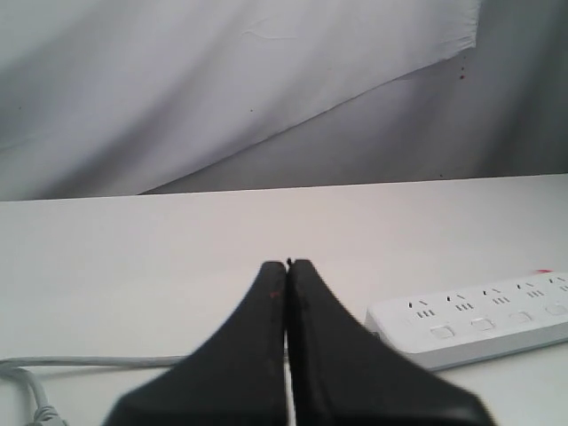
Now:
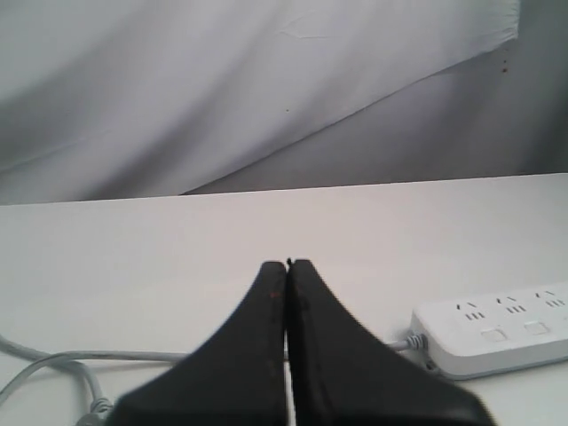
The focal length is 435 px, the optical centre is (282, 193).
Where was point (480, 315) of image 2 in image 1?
[431, 313]
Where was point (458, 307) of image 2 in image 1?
[410, 305]
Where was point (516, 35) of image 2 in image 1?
[473, 44]
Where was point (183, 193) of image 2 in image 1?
[144, 192]
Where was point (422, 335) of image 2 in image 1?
[376, 333]
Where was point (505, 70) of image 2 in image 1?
[462, 77]
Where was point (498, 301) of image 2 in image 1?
[448, 299]
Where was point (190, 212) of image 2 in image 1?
[148, 212]
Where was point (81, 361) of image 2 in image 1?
[25, 368]
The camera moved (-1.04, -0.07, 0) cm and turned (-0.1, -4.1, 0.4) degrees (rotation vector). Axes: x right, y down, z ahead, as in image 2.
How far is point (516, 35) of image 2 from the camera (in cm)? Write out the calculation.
In image 1: (473, 44)
Lens distortion: small
Corrected for the turn = (473, 44) rotated by (0.1, 4.1, -0.4) degrees = (510, 36)
Parallax in x = 510 - 516 = -6 px, too small to triangulate
Estimated depth ≈ 90.7 cm
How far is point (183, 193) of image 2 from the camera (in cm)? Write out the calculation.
In image 1: (144, 192)
Lens distortion: small
Corrected for the turn = (144, 192) rotated by (0.1, 4.1, -0.4) degrees = (178, 192)
Parallax in x = 178 - 183 = -5 px, too small to triangulate
Estimated depth ≈ 85.7 cm
